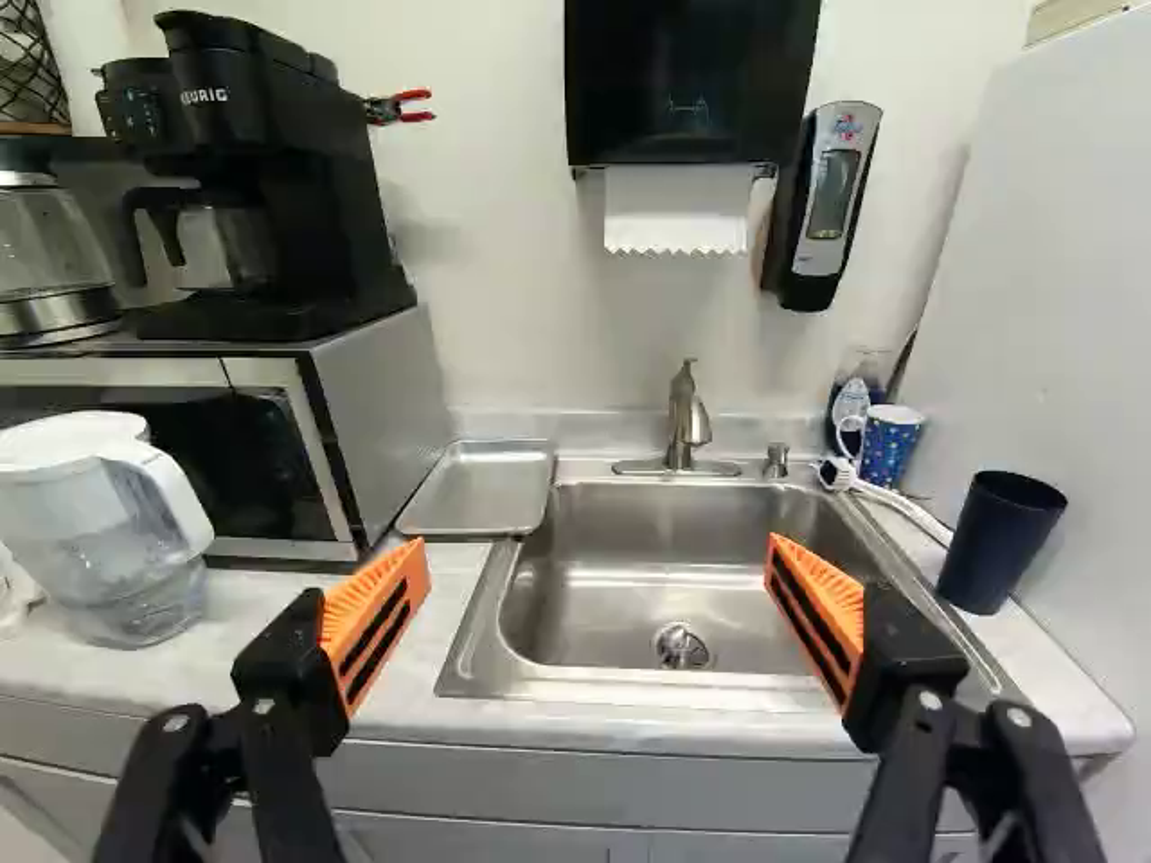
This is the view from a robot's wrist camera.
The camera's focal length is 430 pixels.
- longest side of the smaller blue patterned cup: 14 centimetres
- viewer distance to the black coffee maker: 42 centimetres
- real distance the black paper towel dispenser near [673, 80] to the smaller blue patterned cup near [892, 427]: 62 centimetres
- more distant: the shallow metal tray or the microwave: the shallow metal tray
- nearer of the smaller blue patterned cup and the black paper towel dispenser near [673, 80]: the black paper towel dispenser
